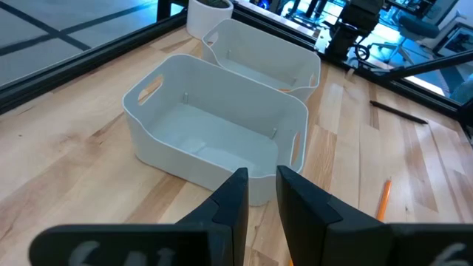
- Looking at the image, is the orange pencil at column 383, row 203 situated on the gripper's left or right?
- right
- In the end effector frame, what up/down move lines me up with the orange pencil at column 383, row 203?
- down 15.5 cm
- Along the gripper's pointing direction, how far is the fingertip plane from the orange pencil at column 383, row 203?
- 19.5 cm
